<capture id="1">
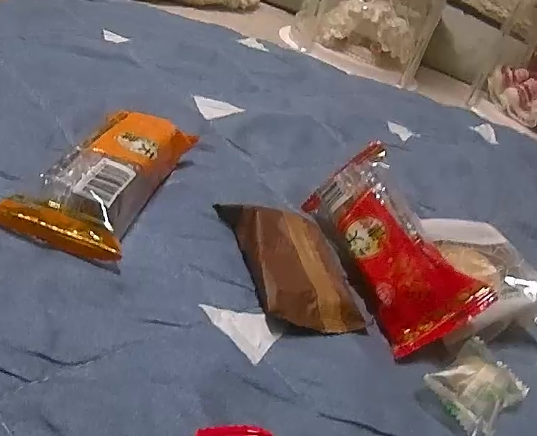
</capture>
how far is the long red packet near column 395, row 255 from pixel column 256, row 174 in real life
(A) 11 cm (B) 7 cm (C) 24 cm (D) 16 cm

(A)

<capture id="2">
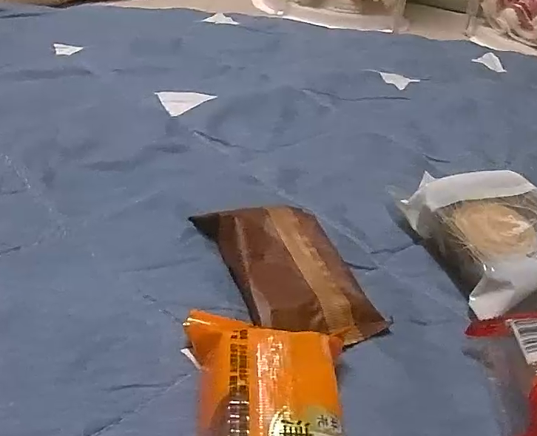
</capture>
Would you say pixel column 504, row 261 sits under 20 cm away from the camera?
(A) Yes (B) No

(B)

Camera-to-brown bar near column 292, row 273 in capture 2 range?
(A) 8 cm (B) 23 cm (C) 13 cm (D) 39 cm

(B)

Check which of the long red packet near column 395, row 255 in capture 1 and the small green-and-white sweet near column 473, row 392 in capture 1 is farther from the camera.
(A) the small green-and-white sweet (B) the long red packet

(B)

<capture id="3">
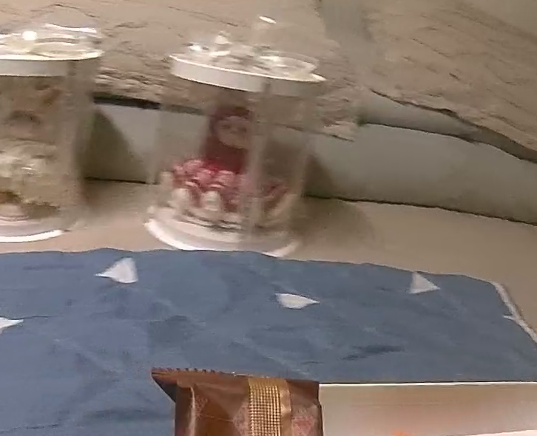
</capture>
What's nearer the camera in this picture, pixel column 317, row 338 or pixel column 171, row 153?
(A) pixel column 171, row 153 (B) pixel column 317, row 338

(B)

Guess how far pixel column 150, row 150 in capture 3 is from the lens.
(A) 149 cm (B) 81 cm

(B)

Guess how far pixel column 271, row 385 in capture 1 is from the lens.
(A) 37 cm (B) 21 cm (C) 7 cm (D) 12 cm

(B)

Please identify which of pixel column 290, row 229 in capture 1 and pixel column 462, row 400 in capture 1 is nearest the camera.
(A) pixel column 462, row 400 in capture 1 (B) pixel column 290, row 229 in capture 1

(A)

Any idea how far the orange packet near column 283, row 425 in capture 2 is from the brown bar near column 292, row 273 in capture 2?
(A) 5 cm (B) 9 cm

(B)

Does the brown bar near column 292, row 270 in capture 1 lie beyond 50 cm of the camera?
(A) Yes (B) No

(B)

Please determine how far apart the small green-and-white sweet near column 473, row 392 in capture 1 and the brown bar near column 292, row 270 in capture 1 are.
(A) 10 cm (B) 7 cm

(A)

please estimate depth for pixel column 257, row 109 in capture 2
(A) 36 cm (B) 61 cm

(A)

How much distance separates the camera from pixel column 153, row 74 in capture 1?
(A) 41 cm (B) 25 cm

(A)

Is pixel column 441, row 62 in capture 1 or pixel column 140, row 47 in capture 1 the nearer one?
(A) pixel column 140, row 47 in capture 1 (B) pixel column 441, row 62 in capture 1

(A)

